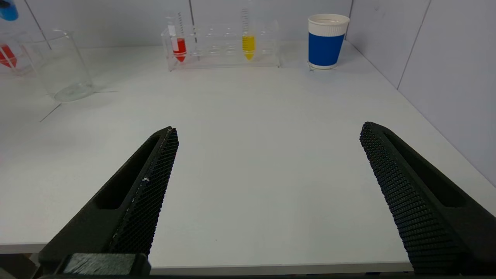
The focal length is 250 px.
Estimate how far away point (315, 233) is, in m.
0.23
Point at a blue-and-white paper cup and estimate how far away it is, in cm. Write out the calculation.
Position in the image: (328, 24)
Opposite edges: (309, 41), (342, 41)
Span in the image = 342 - 309 = 33 px
Physical span ≈ 6.3 cm
Depth = focal length · physical span / span in the image = 250 · 6.3 / 33 = 47.7 cm
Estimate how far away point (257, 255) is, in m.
0.22
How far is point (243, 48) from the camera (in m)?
0.52
